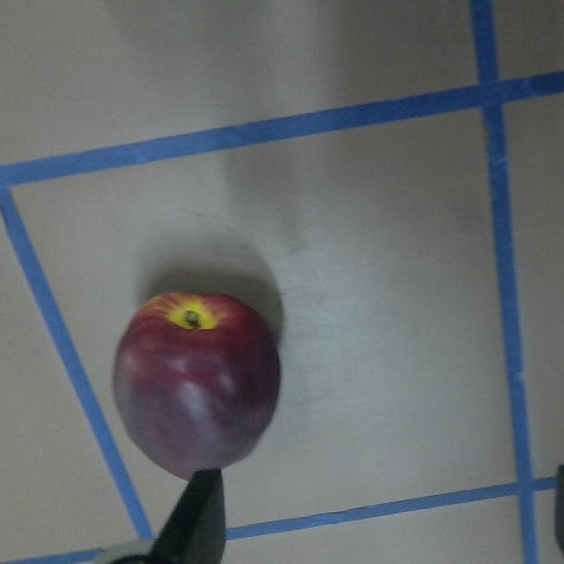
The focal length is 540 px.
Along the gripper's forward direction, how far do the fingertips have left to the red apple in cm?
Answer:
About 7.0 cm
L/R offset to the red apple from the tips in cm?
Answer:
7.5 cm to the left
